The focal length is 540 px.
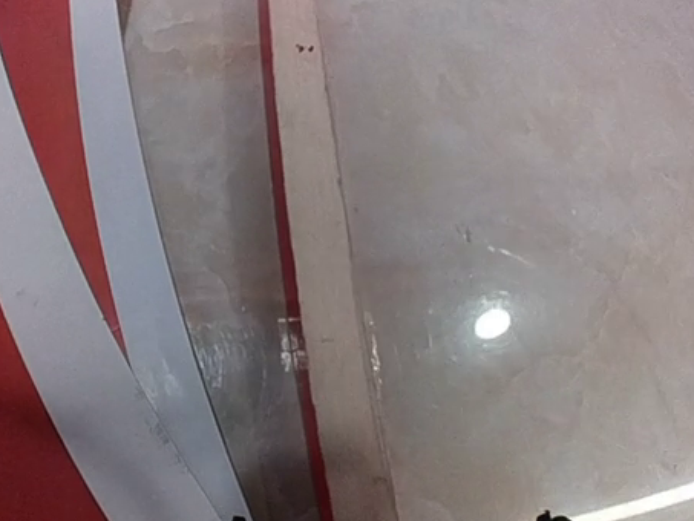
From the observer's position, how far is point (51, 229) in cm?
13.5

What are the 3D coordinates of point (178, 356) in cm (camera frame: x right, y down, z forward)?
(-4.3, 2.4, 13.2)

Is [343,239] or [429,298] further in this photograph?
[429,298]

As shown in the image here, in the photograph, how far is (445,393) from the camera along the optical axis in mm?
150

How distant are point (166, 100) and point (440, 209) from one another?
0.09 meters

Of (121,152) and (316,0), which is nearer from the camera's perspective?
(121,152)

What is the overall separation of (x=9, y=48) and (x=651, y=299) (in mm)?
246

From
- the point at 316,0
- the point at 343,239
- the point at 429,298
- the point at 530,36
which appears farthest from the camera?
the point at 530,36

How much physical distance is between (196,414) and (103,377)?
0.085ft

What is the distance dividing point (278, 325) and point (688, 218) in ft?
0.58

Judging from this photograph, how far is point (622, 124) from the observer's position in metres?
0.21

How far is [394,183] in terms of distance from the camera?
170mm

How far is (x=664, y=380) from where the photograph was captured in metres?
0.17

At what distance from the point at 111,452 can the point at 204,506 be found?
0.088 ft

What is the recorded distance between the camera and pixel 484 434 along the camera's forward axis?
0.15 m

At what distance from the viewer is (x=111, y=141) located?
0.484ft

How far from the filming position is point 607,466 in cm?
15.4

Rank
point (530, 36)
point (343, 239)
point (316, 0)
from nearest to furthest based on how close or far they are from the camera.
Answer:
point (343, 239)
point (316, 0)
point (530, 36)

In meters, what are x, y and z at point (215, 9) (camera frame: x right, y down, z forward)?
(-0.048, -0.090, 0.178)

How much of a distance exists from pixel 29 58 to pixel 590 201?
204mm

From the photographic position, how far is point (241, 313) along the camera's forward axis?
145 millimetres

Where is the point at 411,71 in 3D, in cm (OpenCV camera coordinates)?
(2.3, -6.9, 18.8)

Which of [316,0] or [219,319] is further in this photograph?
[316,0]
